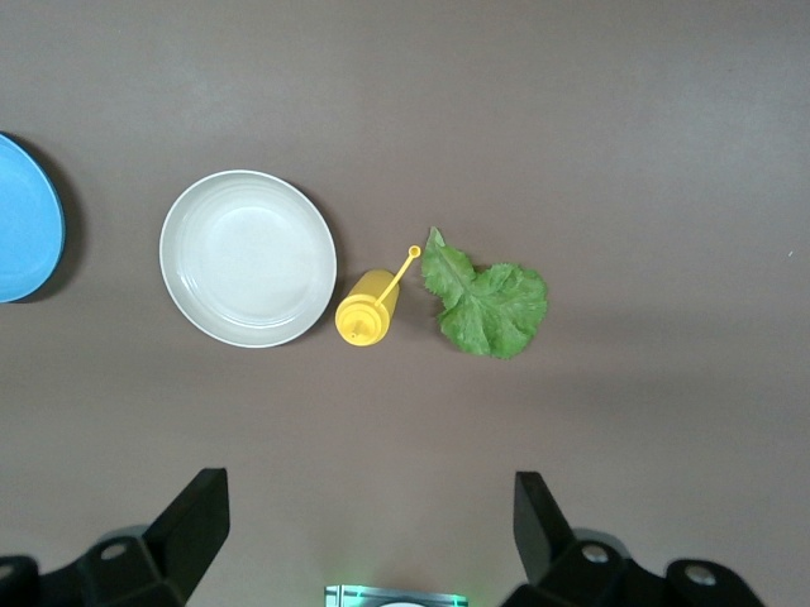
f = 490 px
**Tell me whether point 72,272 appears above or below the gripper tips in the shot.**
above

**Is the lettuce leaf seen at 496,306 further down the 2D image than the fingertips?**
no

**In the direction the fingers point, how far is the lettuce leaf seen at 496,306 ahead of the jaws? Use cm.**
38.4

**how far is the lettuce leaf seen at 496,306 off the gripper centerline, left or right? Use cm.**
right by 11.3

